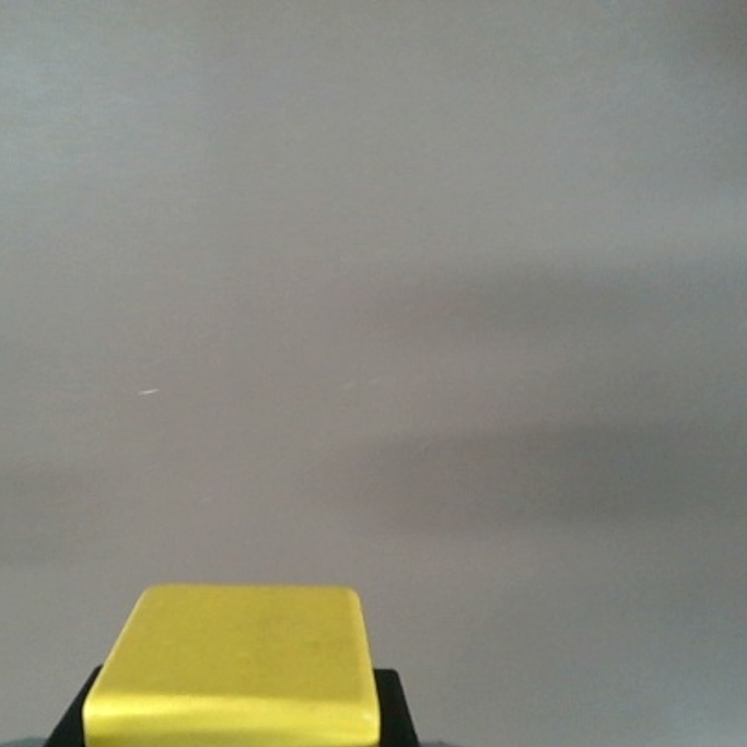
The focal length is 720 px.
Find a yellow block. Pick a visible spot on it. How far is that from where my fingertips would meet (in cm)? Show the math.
Where the fingertips would meet: at (250, 708), depth ≈ 16.4 cm
Yellow block: at (232, 705), depth ≈ 12.1 cm
Forward = object depth − fingertip depth = 12.1 − 16.4 = -4.3 cm
Right of the fingertips ≈ 0.0 cm
Down from the fingertips ≈ -1.6 cm
Distance = √(forward² + right² + down²) = √((-4.3)² + 0.0² + (-1.6)²) = 4.6 cm
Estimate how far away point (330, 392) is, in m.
0.39
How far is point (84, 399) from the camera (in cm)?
38.7
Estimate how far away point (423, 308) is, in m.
0.37
